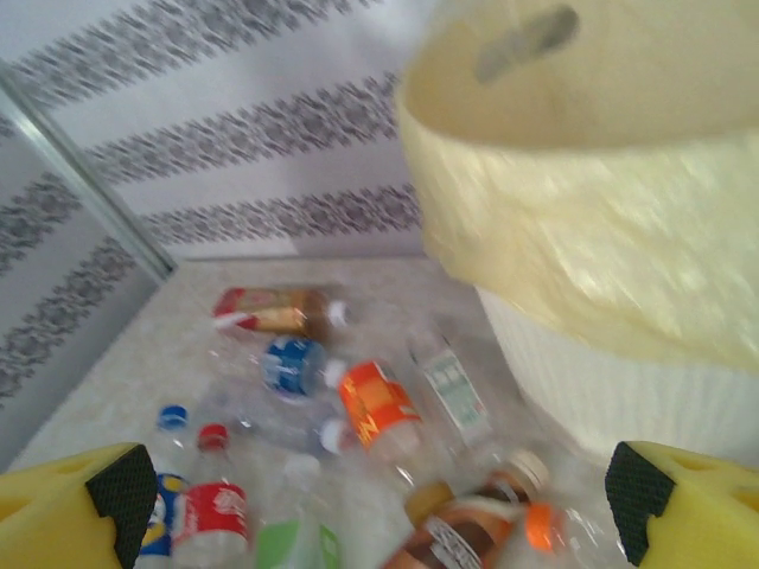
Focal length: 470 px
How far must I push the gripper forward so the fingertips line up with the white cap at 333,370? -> 34.2 cm
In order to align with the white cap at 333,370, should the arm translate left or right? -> left
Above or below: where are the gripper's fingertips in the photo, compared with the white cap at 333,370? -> below
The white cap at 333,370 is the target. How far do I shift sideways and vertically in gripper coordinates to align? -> 4.8 cm left / 22.2 cm down
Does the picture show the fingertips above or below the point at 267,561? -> above
